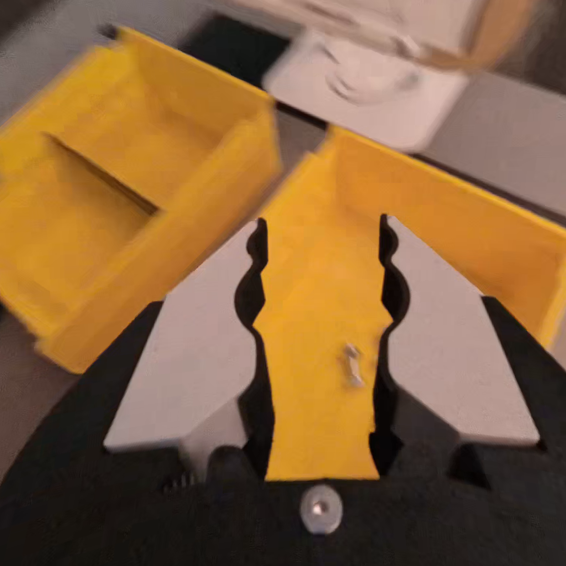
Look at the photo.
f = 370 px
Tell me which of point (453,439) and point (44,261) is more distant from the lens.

point (44,261)

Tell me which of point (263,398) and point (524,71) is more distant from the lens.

point (524,71)

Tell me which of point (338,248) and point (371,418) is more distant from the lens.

point (338,248)

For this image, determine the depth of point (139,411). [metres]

about 0.073 m

